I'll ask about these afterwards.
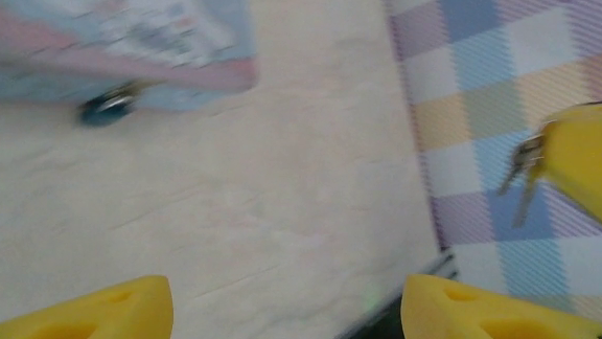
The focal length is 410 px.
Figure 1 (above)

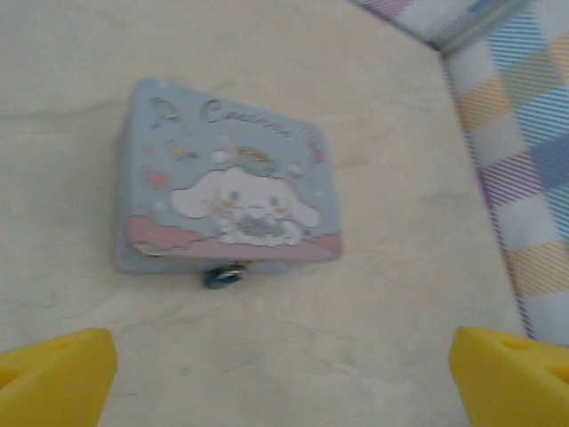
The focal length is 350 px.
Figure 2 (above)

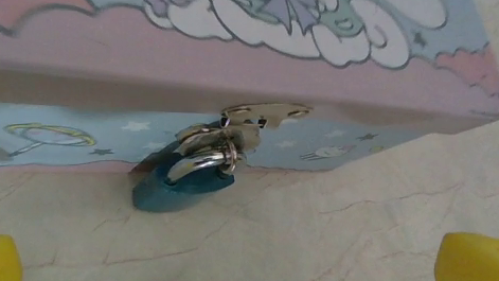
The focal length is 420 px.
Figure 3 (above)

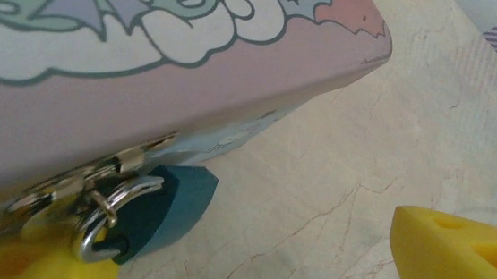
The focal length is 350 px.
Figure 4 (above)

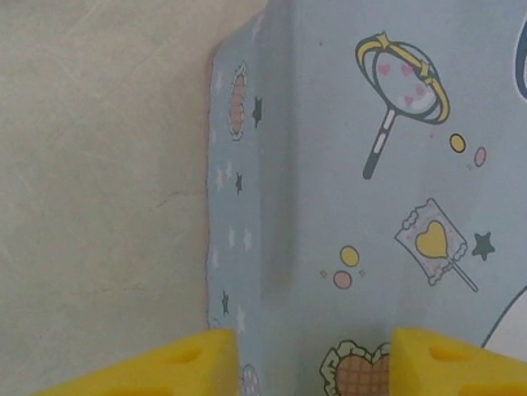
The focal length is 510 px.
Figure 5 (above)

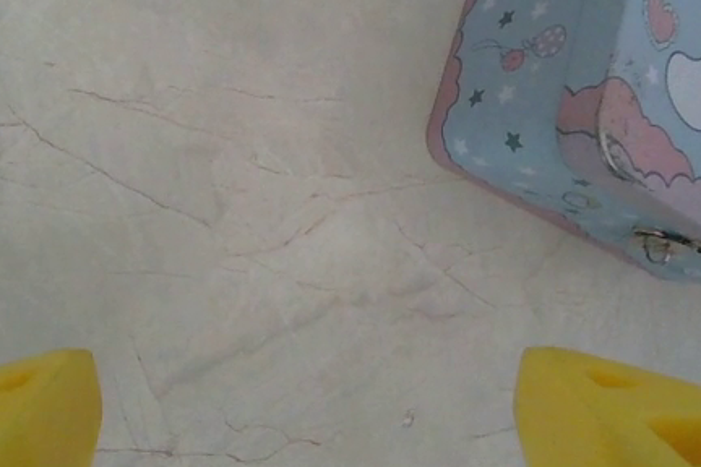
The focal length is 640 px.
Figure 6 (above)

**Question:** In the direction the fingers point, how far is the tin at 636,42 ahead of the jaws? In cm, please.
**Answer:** 10.4

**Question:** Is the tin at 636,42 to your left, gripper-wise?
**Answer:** no

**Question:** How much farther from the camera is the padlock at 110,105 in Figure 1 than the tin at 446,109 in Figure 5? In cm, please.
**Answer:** 15.2

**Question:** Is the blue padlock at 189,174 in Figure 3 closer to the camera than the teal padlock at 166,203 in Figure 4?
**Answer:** no

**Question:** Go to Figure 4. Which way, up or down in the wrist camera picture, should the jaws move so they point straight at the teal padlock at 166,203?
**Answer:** up

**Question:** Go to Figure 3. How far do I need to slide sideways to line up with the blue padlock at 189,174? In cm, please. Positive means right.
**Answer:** -1.0

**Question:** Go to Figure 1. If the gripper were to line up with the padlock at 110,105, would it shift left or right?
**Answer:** left

